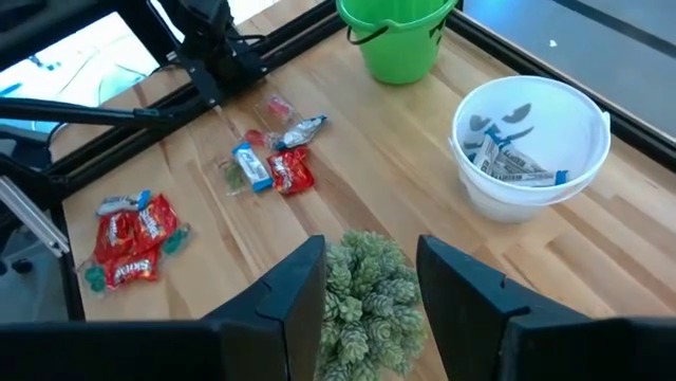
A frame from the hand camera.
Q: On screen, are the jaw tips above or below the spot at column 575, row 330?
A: above
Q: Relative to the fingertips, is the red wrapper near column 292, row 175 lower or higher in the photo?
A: higher
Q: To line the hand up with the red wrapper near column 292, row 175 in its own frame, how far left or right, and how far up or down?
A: 8.8 centimetres to the left, 10.0 centimetres down
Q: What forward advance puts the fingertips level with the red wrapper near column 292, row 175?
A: about 38.2 centimetres
